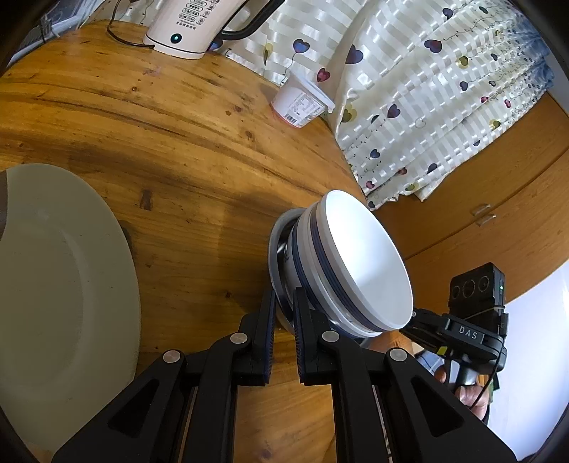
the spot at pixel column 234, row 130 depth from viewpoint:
26.2 cm
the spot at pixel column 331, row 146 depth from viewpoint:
51.9 cm
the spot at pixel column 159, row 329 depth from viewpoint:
11.2 cm
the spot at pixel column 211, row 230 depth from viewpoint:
17.3 cm
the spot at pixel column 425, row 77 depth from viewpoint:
44.1 cm
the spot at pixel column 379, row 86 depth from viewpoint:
51.7 cm
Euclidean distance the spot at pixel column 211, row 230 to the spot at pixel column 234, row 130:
16.5 cm
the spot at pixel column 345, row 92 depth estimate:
49.3 cm
